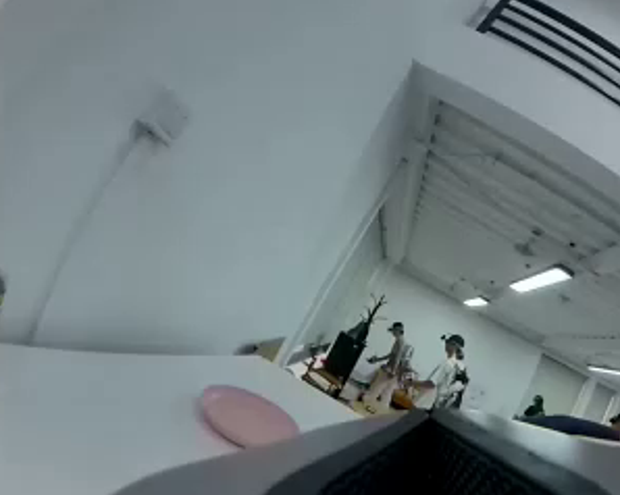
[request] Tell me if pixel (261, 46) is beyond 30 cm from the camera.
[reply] yep
